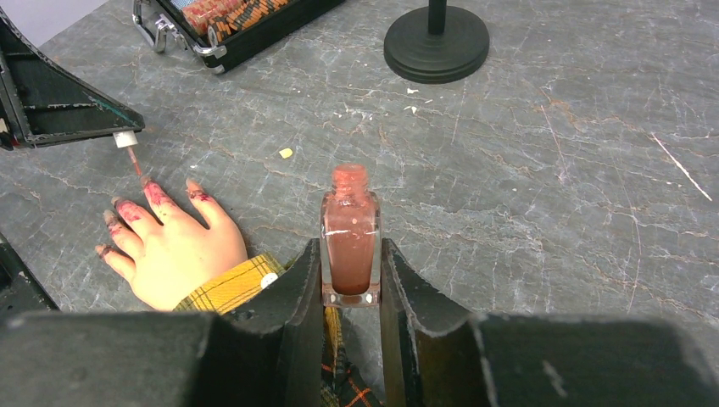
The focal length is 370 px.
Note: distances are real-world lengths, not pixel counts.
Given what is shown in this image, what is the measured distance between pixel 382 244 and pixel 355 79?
11.47 inches

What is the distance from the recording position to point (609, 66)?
1.146 ft

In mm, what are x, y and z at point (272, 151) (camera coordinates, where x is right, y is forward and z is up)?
(-82, 355, 52)

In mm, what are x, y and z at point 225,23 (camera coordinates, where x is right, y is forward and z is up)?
(-147, 405, 202)

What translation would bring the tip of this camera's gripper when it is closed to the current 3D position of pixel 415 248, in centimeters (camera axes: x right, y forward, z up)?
(4.7, 13.6, -1.7)

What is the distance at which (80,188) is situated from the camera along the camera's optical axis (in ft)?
1.20

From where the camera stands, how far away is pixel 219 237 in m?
0.28

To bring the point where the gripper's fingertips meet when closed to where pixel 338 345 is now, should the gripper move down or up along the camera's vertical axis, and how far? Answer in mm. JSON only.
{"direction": "down", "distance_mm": 70}

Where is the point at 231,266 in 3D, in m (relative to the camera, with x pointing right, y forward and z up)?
(-0.091, 0.265, -0.045)

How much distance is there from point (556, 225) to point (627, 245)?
0.160 feet

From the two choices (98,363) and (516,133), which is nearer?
(98,363)

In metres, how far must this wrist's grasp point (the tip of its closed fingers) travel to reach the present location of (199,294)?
0.14

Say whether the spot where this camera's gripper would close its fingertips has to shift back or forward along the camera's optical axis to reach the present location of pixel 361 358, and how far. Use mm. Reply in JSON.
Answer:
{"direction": "forward", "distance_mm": 100}

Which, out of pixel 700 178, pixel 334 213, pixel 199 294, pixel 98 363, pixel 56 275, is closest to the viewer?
pixel 98 363

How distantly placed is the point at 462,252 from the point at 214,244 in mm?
187

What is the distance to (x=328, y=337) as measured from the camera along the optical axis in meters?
0.22

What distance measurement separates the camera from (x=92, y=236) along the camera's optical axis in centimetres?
33.3

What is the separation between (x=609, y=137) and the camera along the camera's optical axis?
311 millimetres

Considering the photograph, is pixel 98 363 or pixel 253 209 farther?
pixel 253 209

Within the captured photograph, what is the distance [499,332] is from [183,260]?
0.27 m

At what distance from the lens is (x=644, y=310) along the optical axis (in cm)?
24.2

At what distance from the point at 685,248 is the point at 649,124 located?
115mm

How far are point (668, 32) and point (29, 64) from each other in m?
0.56

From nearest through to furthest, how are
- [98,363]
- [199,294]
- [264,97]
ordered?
1. [98,363]
2. [199,294]
3. [264,97]

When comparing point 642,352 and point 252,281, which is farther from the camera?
point 252,281

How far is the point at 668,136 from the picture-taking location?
0.30 m

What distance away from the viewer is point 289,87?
1.298ft
